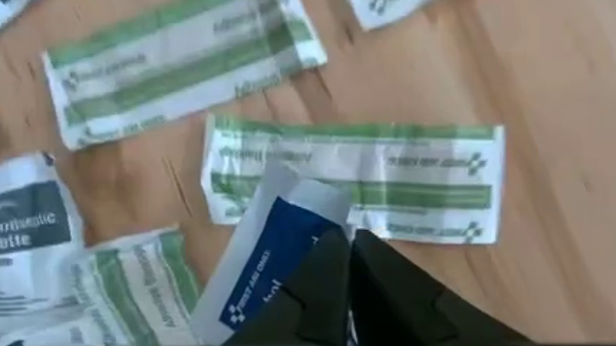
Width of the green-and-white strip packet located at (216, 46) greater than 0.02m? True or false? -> true
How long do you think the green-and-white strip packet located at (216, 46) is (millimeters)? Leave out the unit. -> 83
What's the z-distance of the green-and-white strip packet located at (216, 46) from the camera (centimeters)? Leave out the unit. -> 14.1
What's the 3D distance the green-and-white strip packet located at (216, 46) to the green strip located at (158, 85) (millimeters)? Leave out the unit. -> 21
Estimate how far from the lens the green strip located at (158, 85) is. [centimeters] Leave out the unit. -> 14.3
